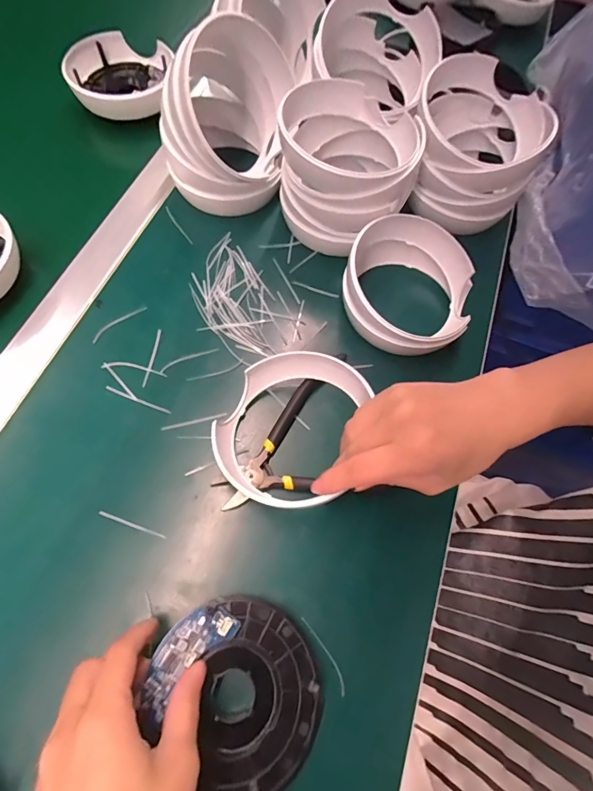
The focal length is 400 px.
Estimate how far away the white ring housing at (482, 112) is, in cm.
35.9
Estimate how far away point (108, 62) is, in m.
0.424
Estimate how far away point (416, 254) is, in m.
0.327
